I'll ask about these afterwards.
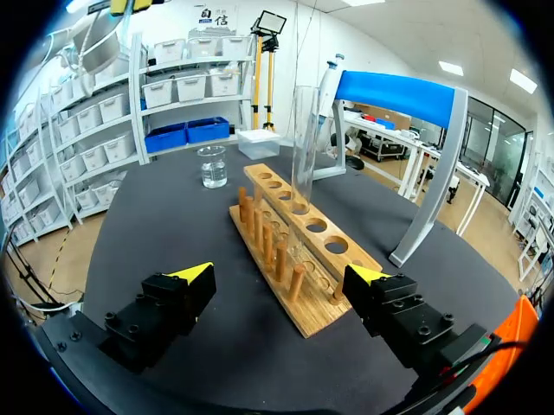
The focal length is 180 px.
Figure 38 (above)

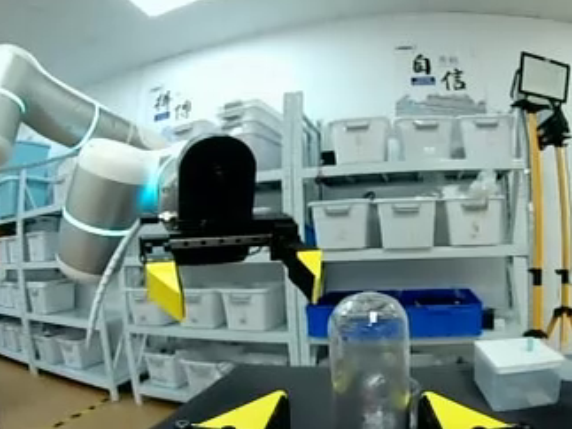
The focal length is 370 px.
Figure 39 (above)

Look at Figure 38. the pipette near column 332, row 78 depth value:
28.1 cm
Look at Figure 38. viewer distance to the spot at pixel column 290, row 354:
13.4 cm
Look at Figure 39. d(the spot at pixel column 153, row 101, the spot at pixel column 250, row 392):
290.2 cm
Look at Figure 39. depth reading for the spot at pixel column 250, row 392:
54.8 cm
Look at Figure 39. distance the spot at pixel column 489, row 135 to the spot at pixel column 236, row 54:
198.2 cm
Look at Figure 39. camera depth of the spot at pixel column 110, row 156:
40.2 cm
